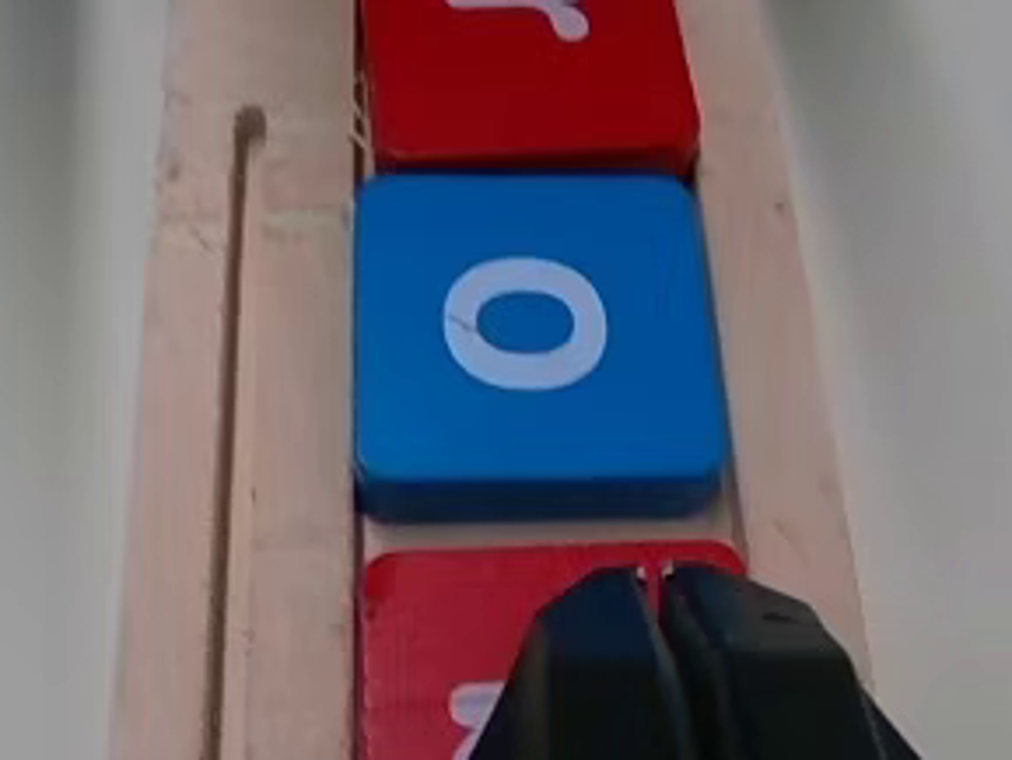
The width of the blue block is 3.2 cm.
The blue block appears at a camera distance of 12.1 cm.
